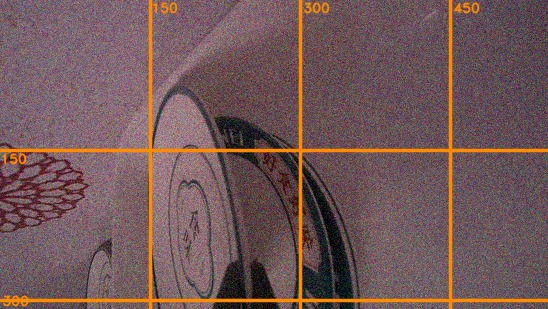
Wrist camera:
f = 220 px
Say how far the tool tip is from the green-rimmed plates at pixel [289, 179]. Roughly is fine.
5 cm

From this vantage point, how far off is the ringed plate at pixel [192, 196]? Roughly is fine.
15 cm

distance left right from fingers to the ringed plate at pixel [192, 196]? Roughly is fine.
left 3 cm

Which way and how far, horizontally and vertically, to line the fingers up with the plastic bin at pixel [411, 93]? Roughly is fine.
right 9 cm and up 6 cm

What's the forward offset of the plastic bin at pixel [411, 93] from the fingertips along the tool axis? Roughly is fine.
5 cm

